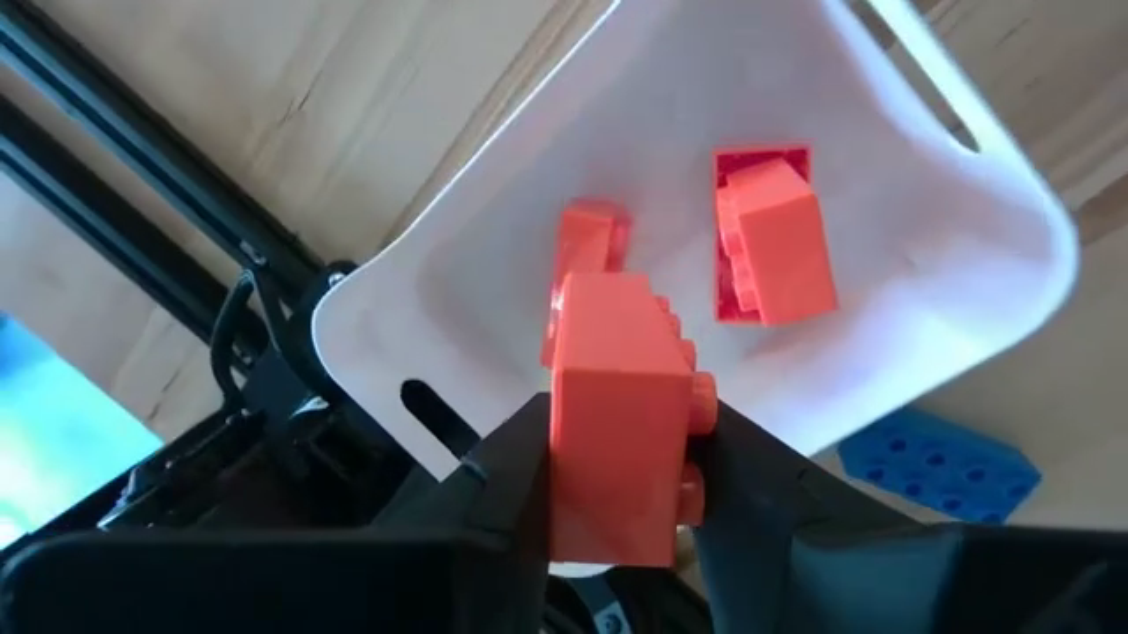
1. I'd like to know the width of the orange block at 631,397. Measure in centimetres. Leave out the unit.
2.5
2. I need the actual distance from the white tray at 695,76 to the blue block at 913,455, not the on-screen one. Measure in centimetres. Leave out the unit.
17.1
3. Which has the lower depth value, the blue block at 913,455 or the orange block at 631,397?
orange block
